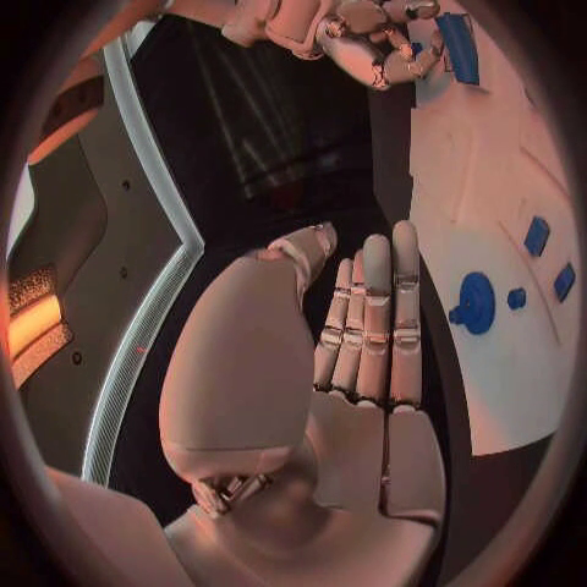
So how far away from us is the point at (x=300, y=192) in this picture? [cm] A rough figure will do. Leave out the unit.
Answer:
115
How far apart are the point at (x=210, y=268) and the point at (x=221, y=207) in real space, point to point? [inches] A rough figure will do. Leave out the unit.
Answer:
18
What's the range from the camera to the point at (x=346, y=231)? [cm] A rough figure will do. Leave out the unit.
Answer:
101
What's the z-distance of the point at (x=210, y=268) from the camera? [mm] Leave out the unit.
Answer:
1325
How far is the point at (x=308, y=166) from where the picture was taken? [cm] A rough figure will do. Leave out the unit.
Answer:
103
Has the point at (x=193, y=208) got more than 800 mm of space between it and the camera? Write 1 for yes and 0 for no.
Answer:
1
